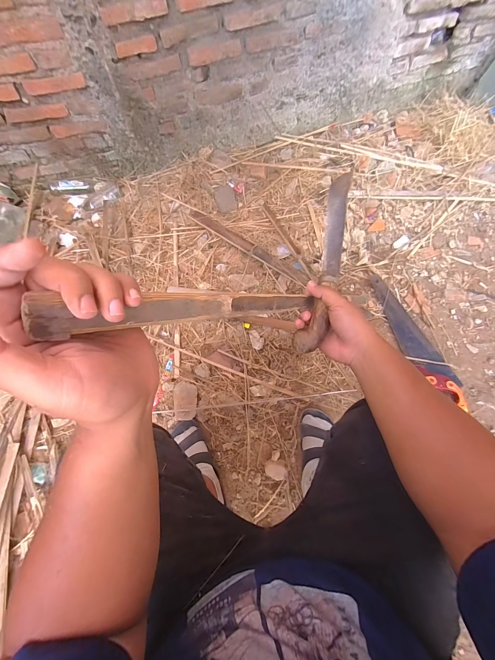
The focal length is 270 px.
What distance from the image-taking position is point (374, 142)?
57.90 inches

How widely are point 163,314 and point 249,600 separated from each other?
309 millimetres

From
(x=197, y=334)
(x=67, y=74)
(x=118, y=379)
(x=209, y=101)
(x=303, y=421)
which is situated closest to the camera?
(x=118, y=379)

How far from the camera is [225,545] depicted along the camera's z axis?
38.7cm

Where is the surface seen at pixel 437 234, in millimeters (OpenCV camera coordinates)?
(805, -408, 1171)

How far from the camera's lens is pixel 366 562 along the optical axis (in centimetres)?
35.0

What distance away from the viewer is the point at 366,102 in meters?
1.56

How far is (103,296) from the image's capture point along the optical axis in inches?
7.00

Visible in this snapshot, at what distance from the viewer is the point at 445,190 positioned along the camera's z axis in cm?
127.4

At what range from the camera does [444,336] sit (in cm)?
94.9

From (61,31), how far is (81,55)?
0.232 feet

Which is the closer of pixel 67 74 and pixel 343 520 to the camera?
pixel 343 520

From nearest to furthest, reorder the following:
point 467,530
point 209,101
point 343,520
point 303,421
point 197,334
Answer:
1. point 467,530
2. point 343,520
3. point 303,421
4. point 197,334
5. point 209,101

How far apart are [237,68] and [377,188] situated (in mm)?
821

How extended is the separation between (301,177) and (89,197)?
0.99m

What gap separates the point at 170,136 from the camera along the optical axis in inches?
50.67

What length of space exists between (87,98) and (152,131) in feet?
0.84

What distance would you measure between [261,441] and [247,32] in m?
1.60

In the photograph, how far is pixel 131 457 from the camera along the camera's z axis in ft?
0.69

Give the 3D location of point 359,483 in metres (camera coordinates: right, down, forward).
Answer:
(0.158, 0.216, 0.386)

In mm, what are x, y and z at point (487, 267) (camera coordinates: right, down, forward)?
(975, -254, 1119)

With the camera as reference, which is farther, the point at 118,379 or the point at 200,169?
the point at 200,169

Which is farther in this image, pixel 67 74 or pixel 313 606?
pixel 67 74
